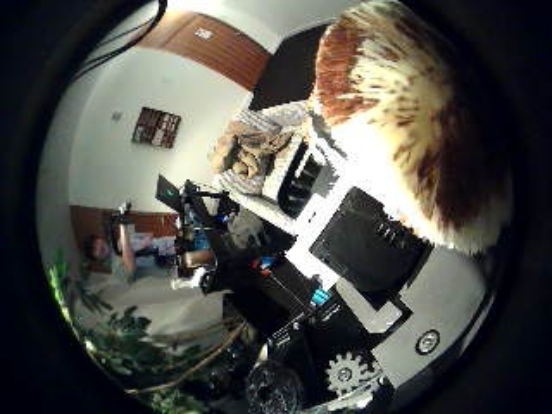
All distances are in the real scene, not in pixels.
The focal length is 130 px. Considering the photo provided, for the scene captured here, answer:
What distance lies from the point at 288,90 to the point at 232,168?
163.2cm

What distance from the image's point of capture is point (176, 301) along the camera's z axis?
1.356 m

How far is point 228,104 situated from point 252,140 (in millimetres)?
1928

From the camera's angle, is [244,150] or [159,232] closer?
[244,150]

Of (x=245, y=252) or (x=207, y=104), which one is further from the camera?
(x=207, y=104)

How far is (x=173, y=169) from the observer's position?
5.844ft

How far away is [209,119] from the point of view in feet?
6.134

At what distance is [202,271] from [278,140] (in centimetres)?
97.5

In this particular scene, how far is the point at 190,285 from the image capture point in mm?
687

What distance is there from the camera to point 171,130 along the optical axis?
1.488m

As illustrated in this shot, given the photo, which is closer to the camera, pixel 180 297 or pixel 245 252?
pixel 245 252

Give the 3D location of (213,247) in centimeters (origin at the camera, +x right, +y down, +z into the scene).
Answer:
(-34.0, 24.9, 67.5)

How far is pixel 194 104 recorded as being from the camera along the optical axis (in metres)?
1.566

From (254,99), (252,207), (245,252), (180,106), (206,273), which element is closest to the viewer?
(206,273)

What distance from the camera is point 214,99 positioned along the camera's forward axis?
69.01 inches

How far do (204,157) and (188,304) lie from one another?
2.453m

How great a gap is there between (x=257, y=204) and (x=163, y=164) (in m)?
1.925

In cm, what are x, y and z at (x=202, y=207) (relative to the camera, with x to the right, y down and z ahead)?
(-56.0, 3.4, 95.7)

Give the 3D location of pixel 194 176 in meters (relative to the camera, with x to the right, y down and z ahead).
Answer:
(-1.406, -0.477, 2.071)

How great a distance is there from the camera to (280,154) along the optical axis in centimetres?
98.3

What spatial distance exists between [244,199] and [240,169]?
0.244m

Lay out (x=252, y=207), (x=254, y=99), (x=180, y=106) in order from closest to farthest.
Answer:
(x=252, y=207)
(x=180, y=106)
(x=254, y=99)

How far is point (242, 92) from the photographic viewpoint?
6.582 feet
